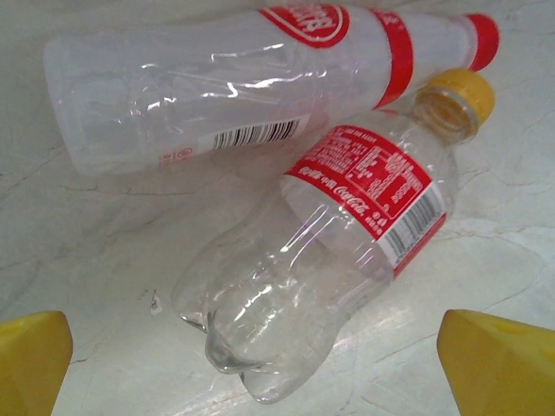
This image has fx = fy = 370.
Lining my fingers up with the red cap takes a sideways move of 11.3 cm to the right.
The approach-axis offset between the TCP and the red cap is 12.6 cm.
